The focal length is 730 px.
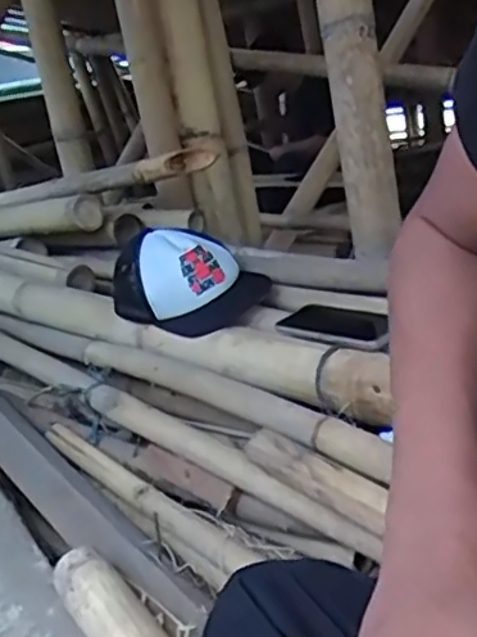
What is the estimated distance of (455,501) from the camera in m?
0.345

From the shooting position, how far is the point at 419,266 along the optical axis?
1.458 ft

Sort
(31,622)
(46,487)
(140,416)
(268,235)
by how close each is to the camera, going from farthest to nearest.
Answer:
(268,235), (140,416), (46,487), (31,622)

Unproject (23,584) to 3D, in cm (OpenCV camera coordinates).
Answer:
(-21.5, 26.6, 73.0)

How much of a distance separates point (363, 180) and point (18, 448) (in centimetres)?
67.5

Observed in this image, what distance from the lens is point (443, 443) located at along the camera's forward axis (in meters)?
0.369

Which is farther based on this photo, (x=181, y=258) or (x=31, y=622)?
(x=181, y=258)

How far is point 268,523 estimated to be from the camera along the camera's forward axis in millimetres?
833

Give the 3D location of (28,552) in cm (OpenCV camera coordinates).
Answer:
(-21.7, 24.2, 75.3)

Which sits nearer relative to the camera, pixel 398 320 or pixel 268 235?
pixel 398 320

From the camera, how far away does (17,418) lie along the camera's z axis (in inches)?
40.95

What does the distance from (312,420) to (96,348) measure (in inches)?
17.28

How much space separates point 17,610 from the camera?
0.716m

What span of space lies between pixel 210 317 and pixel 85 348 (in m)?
0.235

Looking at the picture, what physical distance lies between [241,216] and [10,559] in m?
0.933

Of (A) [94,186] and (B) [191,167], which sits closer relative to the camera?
(B) [191,167]

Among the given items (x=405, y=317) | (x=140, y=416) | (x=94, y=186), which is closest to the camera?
(x=405, y=317)

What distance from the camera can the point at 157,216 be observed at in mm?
1426

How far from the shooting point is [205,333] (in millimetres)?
1017

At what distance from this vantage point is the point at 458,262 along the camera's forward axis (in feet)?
1.410

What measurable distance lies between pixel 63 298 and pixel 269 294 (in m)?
0.392

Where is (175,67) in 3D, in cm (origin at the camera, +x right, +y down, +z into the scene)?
(-12.1, -48.1, 136.7)

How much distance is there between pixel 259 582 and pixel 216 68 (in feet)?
3.824
